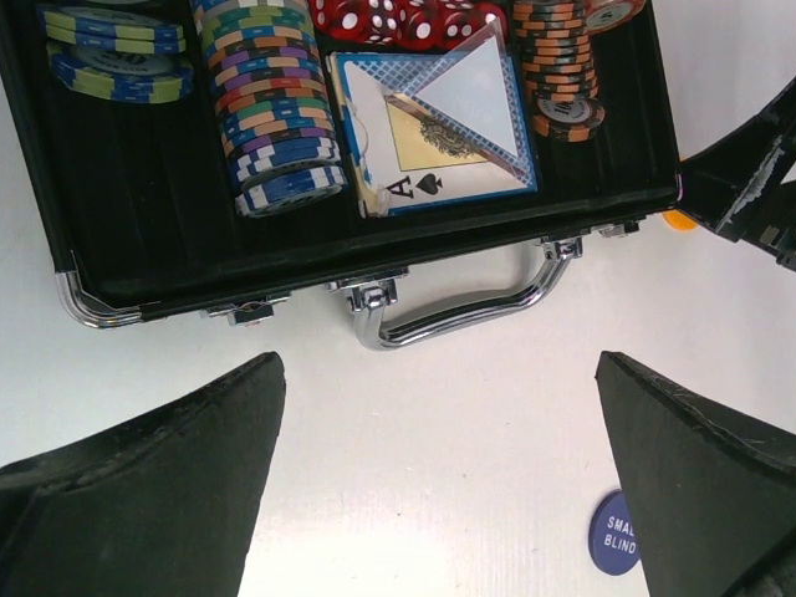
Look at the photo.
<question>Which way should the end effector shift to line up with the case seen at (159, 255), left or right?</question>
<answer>Left.</answer>
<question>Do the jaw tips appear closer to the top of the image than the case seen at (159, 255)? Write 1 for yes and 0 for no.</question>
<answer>0.</answer>
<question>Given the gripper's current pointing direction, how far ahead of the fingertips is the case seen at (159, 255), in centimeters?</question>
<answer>5.0 centimeters.</answer>
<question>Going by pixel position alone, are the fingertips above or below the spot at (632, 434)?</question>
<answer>Above.</answer>
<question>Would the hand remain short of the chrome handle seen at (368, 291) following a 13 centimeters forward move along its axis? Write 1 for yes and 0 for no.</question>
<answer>0</answer>
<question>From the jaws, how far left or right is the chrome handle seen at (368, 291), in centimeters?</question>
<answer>Left 2.9 centimeters.</answer>
